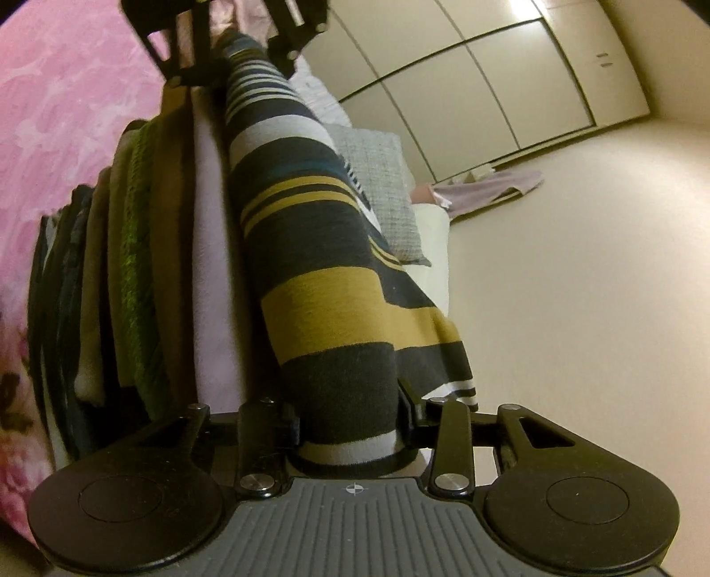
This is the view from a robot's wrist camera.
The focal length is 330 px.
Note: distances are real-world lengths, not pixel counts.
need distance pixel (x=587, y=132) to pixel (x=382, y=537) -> 88.7 inches or so.
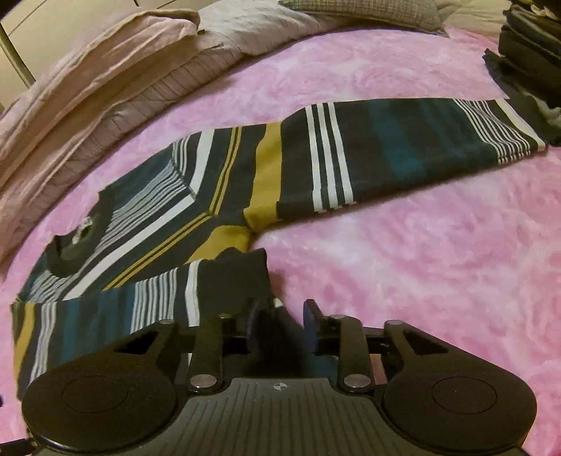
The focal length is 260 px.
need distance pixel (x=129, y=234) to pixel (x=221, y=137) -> 6.7 inches or so.
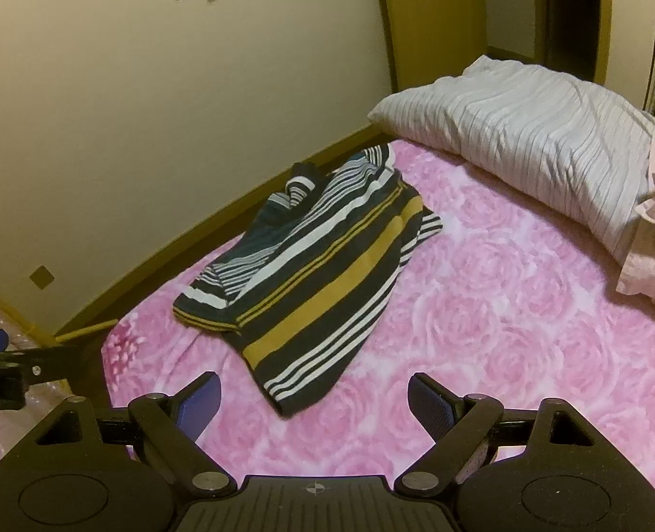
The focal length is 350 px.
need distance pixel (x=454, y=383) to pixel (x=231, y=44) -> 55.8 inches or so.
